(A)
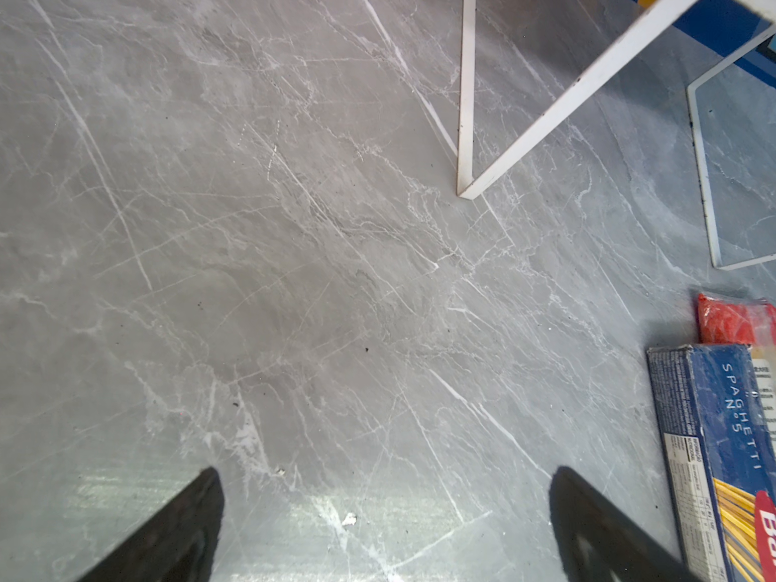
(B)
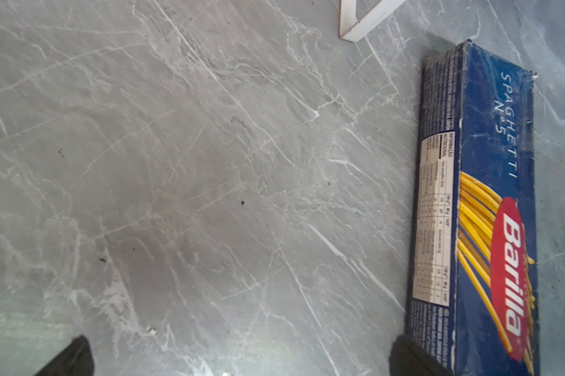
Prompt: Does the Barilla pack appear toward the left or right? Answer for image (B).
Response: right

